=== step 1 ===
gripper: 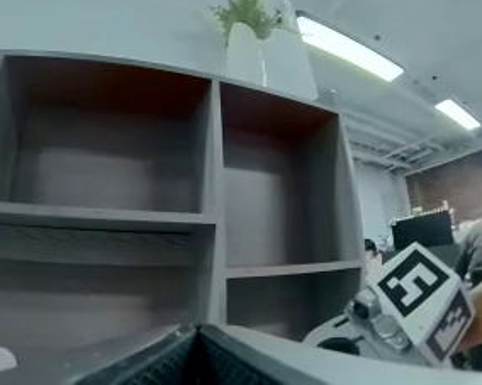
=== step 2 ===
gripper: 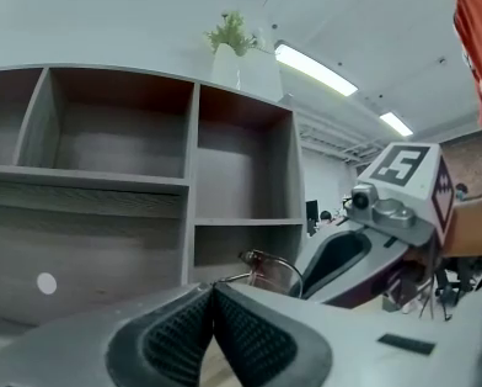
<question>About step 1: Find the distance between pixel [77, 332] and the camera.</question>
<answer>About 305 millimeters</answer>
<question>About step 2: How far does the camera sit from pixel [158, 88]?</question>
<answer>About 330 millimeters</answer>
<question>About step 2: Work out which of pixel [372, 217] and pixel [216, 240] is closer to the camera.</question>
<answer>Pixel [372, 217]</answer>
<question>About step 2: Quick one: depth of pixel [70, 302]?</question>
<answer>About 271 millimeters</answer>
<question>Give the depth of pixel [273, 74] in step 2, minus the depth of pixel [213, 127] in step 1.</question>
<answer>289 millimeters</answer>
